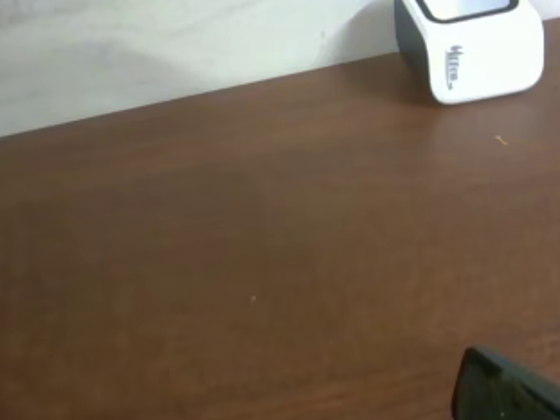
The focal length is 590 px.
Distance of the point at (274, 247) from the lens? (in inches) Estimated at 15.6 in.
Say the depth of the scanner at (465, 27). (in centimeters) 49.4 cm or so.
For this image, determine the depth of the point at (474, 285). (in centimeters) The camera is 34.9 cm from the point at (474, 285).
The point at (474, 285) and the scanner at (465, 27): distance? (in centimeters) roughly 24.1 cm
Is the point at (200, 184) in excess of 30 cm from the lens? Yes
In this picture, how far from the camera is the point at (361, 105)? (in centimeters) 54.7 cm.
